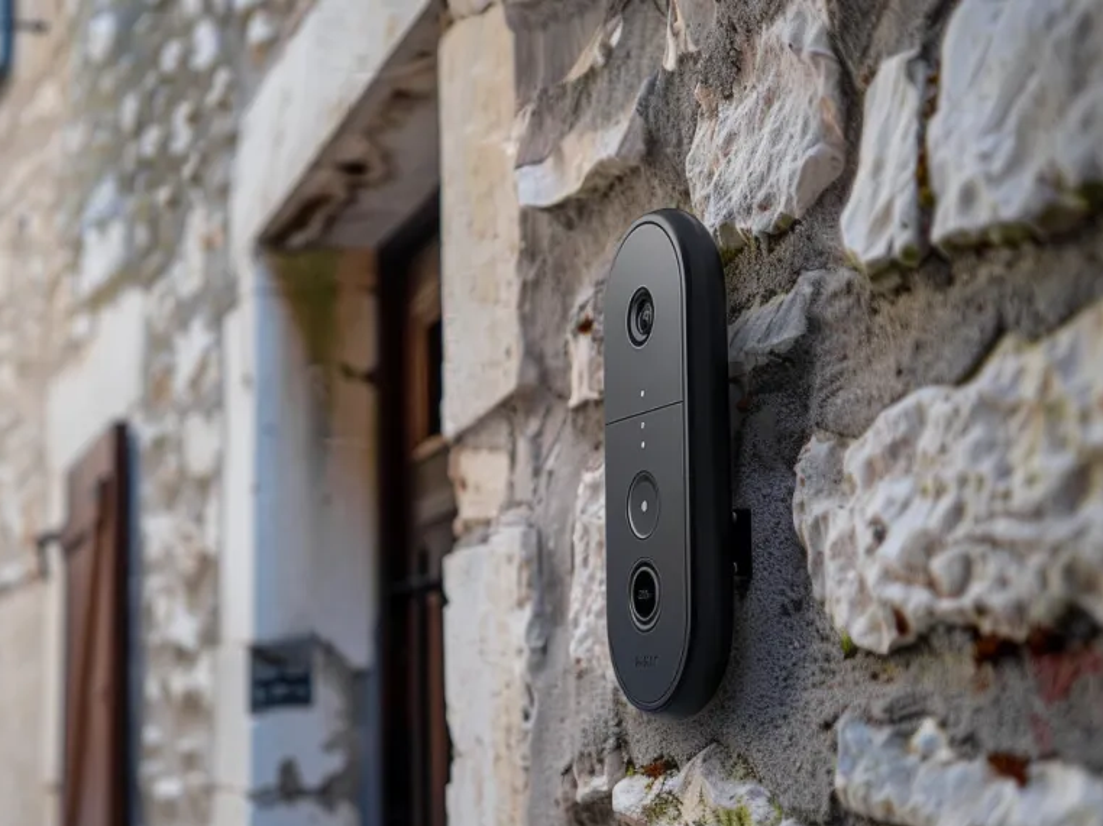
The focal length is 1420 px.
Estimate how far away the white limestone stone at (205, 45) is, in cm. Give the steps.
Edges: (206, 18), (201, 72)
Real span ≈ 10.1 cm
Apparent span = √((206 − 201)² + (72 − 18)²) = 54 px
Depth = focal length × real span / apparent span = 1420 × 10.1 / 54 = 265.6 cm
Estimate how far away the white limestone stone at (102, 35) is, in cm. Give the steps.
Edges: (104, 9), (101, 62)
Real span ≈ 12.4 cm
Apparent span = √((104 − 101)² + (62 − 9)²) = 53 px
Depth = focal length × real span / apparent span = 1420 × 12.4 / 53 = 332.2 cm
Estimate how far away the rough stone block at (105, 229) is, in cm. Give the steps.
Edges: (106, 174), (98, 290)
Real span ≈ 27.4 cm
Apparent span = √((106 − 98)² + (290 − 174)²) = 116 px
Depth = focal length × real span / apparent span = 1420 × 27.4 / 116 = 335.4 cm
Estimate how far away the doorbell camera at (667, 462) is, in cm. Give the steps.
Edges: (671, 207), (680, 717)
Real span ≈ 37.5 cm
Apparent span = √((680 − 671)² + (717 − 207)²) = 510 px
Depth = focal length × real span / apparent span = 1420 × 37.5 / 510 = 104.4 cm
